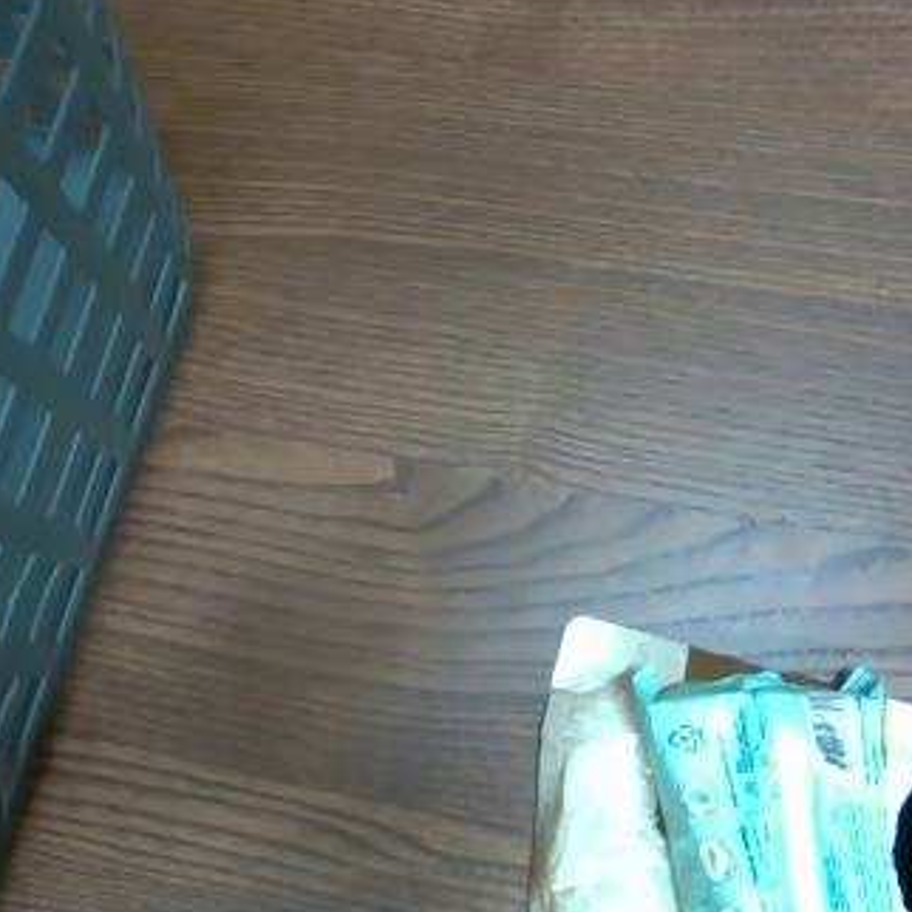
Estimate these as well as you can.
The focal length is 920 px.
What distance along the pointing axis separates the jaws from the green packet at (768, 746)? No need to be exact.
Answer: Around 0.15 metres to go.
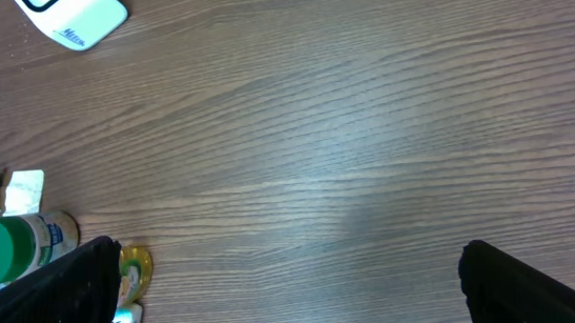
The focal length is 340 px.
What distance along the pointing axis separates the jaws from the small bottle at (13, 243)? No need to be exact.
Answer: Around 0.19 metres to go.
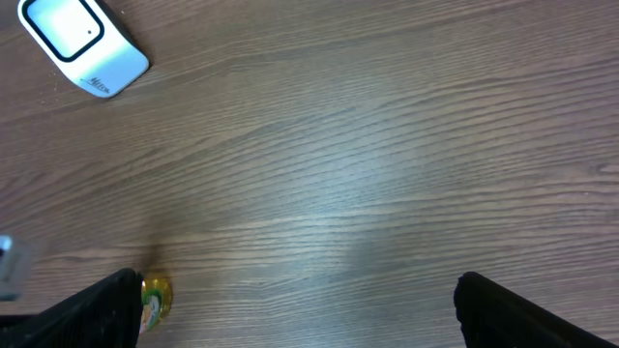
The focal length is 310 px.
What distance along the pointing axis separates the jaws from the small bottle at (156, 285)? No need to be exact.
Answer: Around 0.21 metres to go.
